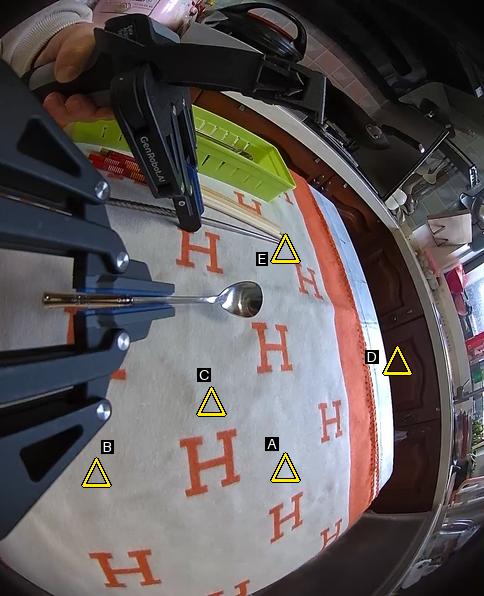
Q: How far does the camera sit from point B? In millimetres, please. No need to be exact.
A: It's 88 millimetres away.
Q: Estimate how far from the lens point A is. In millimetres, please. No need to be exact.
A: Looks like 157 millimetres.
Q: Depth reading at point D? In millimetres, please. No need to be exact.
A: 614 millimetres from the camera.
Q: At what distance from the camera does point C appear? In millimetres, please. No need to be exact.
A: Roughly 150 millimetres.
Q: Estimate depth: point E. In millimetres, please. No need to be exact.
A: Maybe 278 millimetres.
